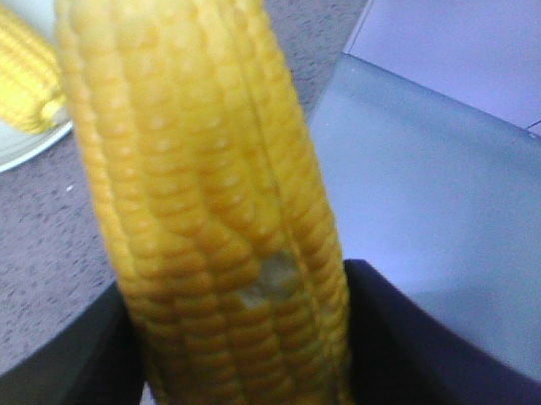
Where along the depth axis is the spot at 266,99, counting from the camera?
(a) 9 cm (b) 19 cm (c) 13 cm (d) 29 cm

(a) 9 cm

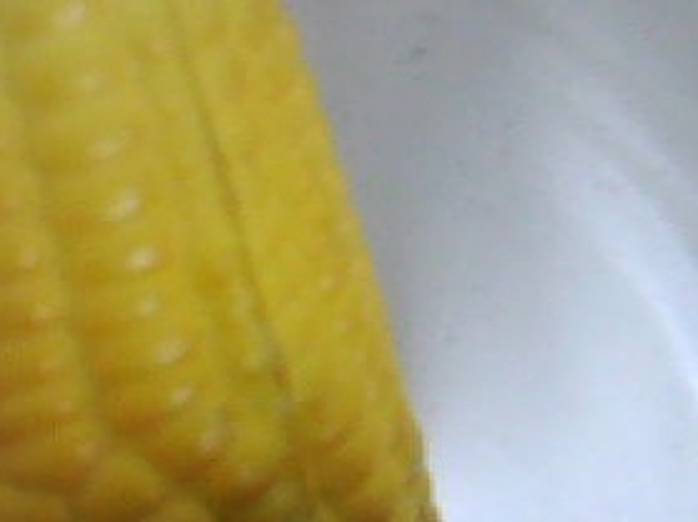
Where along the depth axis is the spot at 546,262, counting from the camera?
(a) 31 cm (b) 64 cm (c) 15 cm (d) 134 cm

(c) 15 cm

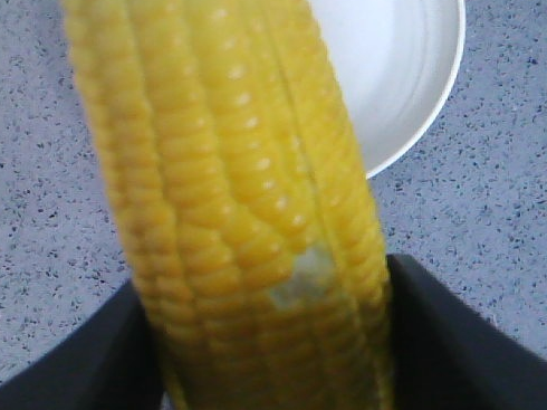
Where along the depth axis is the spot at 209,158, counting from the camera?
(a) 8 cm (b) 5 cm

(a) 8 cm

